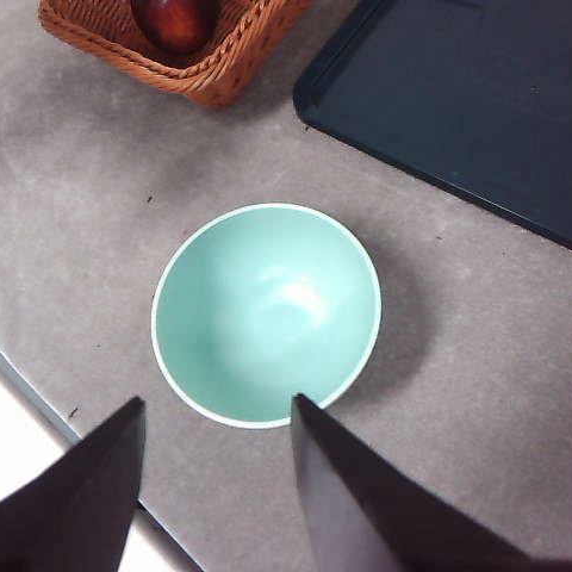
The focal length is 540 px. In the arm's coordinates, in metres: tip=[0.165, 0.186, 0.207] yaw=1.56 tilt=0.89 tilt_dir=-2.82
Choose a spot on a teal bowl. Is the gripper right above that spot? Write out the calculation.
Teal bowl: at (266, 316)
Where the gripper would land: (349, 490)
Error right in the picture ~ -0.038 m
Error up in the picture ~ 0.100 m
Picture right, in the arm's axes = (cos(yaw), sin(yaw)) = (cos(1.56), sin(1.56)) = (0.011, 1.000)
Picture up, in the arm's axes = (-sin(yaw), cos(yaw)) = (-1.000, 0.011)
Move = error right * picture right + error up * picture up = -0.038 * (0.011, 1.000) + 0.100 * (-1.000, 0.011) = (-0.100, -0.037) m
New position = tip + move = (0.165, 0.186) + (-0.100, -0.037) = (0.065, 0.149) m
Length of the move = sqrt((-0.100)**2 + (-0.037)**2) = 0.107 m
Lined up (within 0.02 m)? 0.107 >= 0.02, so no
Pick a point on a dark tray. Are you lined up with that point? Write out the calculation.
Dark tray: at (464, 92)
Where the gripper would land: (349, 490)
Error right in the picture ~ 0.096 m
Error up in the picture ~ 0.232 m
Picture right, in the arm's axes = (cos(yaw), sin(yaw)) = (cos(1.56), sin(1.56)) = (0.011, 1.000)
Picture up, in the arm's axes = (-sin(yaw), cos(yaw)) = (-1.000, 0.011)
Move = error right * picture right + error up * picture up = 0.096 * (0.011, 1.000) + 0.232 * (-1.000, 0.011) = (-0.231, 0.099) m
New position = tip + move = (0.165, 0.186) + (-0.231, 0.099) = (-0.066, 0.285) m
Length of the move = sqrt((-0.231)**2 + 0.099**2) = 0.251 m
Lined up (within 0.02 m)? 0.251 >= 0.02, so no
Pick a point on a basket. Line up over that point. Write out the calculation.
Basket: at (210, 76)
Where the gripper would land: (349, 490)
Error right in the picture ~ -0.051 m
Error up in the picture ~ 0.238 m
Picture right, in the arm's axes = (cos(yaw), sin(yaw)) = (cos(1.56), sin(1.56)) = (0.011, 1.000)
Picture up, in the arm's axes = (-sin(yaw), cos(yaw)) = (-1.000, 0.011)
Move = error right * picture right + error up * picture up = -0.051 * (0.011, 1.000) + 0.238 * (-1.000, 0.011) = (-0.239, -0.048) m
New position = tip + move = (0.165, 0.186) + (-0.239, -0.048) = (-0.074, 0.138) m
Length of the move = sqrt((-0.239)**2 + (-0.048)**2) = 0.244 m
Lined up already (within 0.02 m)? 0.244 >= 0.02, so no
